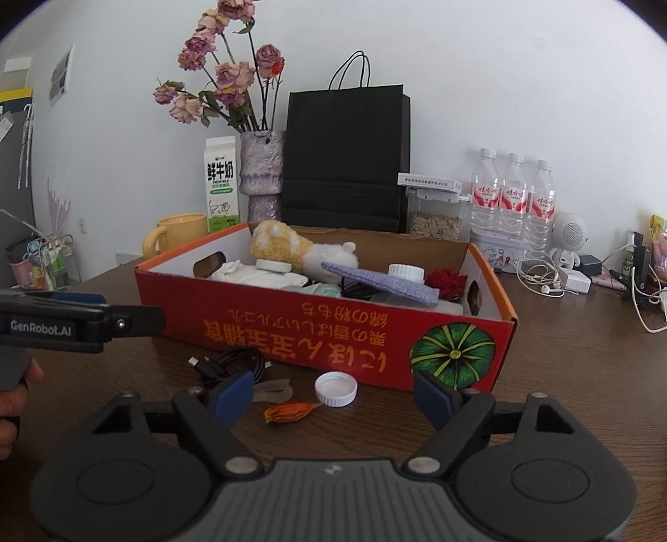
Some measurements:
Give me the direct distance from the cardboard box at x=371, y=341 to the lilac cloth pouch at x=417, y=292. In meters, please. 0.060 meters
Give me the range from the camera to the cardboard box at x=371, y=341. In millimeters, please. 208 millimeters
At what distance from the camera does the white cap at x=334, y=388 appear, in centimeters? 21.6 centimeters
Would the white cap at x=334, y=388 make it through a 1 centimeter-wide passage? no
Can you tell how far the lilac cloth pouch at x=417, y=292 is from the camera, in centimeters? 23.7 centimeters
